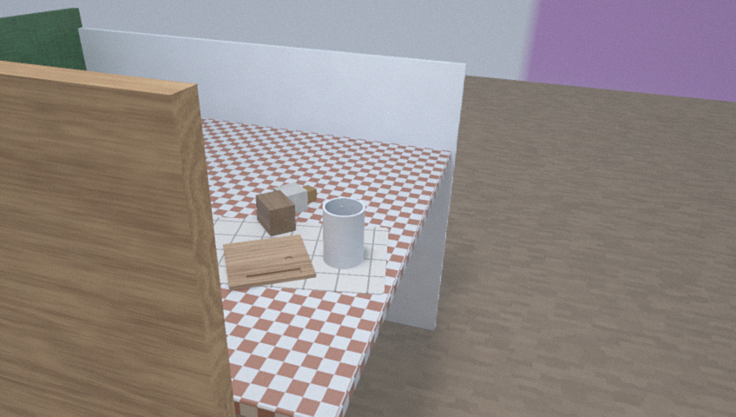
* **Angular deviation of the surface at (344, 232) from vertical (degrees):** 0
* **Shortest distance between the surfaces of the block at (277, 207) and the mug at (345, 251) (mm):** 86
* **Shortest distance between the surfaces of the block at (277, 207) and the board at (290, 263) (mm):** 17
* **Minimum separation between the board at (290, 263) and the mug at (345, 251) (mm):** 25
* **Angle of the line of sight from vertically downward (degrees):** 63
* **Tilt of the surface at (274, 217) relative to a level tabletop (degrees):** 89
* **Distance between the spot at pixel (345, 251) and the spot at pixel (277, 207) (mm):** 181
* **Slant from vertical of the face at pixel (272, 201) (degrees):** 90
